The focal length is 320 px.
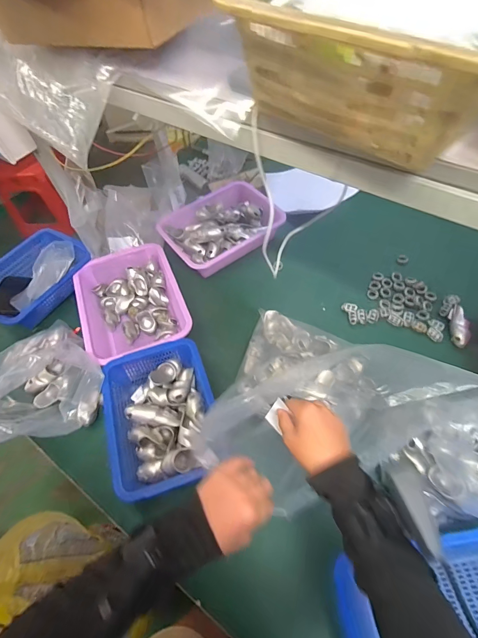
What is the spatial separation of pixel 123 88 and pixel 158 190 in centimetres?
50.3

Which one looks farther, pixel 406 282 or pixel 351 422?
pixel 406 282

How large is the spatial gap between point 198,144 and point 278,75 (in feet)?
2.98

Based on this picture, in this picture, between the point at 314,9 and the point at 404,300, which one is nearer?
the point at 314,9

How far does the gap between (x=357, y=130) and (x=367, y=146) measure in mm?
17

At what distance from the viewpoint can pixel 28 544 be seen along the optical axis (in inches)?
28.45

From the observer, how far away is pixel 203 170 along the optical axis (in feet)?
3.51

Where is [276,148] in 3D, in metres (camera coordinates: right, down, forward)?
(0.045, -0.207, 0.395)

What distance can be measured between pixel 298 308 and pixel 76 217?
0.57 metres

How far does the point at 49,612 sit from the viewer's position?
0.948ft

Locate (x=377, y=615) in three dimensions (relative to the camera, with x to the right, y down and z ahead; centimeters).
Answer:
(11.9, 25.4, 27.9)

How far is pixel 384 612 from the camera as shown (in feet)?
0.90

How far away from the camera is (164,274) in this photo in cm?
79.7

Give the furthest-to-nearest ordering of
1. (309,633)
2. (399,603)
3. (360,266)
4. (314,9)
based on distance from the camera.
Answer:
(360,266), (309,633), (314,9), (399,603)

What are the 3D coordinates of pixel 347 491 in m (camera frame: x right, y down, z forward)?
(0.102, 0.162, 0.305)

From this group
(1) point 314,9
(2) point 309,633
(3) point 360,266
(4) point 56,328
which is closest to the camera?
(1) point 314,9

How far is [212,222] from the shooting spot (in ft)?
3.01

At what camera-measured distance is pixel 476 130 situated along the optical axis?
0.33 meters

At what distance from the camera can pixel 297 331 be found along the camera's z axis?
26.63 inches

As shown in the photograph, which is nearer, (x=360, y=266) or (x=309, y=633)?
(x=309, y=633)

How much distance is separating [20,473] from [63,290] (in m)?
0.93

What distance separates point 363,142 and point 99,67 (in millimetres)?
403

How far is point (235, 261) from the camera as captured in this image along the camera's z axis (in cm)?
85.1
